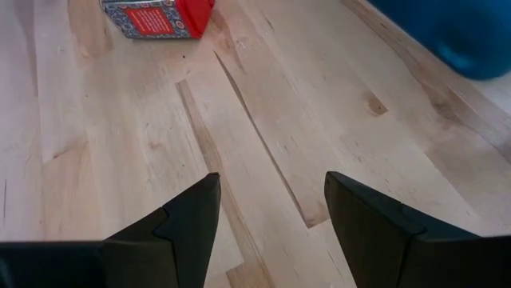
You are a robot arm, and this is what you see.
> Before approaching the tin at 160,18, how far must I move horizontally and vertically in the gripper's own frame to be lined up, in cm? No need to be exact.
Left by 9 cm, then up by 8 cm
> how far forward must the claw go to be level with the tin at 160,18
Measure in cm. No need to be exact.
15 cm
